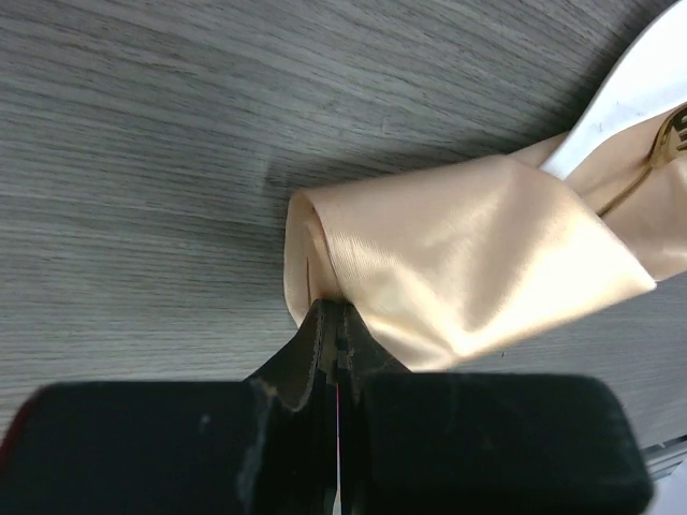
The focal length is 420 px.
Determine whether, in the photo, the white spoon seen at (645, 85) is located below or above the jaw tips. above
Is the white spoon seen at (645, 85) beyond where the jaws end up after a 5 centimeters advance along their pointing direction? yes
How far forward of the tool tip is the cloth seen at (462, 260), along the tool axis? around 0.4 inches
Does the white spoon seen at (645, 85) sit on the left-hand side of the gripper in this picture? no
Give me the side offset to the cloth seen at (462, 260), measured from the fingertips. right 1.7 inches
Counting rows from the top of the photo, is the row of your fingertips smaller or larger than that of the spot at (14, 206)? larger
